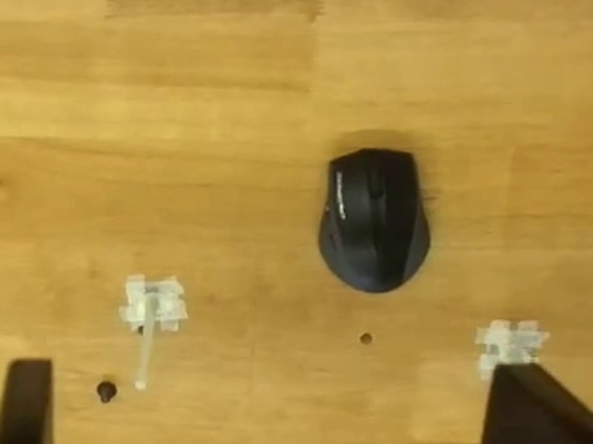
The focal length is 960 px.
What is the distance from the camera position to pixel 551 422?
6.01 inches

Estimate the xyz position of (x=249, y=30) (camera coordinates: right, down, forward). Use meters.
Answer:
(-0.031, -0.121, 0.625)

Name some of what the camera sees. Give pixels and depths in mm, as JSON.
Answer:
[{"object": "pale taped post", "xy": [510, 340], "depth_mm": 721}, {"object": "black mouse", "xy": [376, 215], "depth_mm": 655}]

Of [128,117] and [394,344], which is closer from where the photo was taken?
[128,117]

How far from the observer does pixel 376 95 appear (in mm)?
647

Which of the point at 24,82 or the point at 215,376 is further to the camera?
the point at 215,376

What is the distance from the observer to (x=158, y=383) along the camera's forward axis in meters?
0.717

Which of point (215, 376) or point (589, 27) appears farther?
point (215, 376)

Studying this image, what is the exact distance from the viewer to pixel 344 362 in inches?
28.37

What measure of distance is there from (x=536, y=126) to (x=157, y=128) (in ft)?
0.792

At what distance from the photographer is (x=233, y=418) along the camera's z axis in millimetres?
732

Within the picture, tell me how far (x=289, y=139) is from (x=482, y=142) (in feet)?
0.401

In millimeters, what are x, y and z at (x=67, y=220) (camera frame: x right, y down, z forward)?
(-161, -2, 662)

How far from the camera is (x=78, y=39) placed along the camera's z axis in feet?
2.024

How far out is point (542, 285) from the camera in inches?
27.79

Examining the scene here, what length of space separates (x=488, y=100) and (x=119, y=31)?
238 millimetres

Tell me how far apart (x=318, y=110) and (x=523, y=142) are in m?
0.132

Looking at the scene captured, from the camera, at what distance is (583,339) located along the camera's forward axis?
2.375 feet
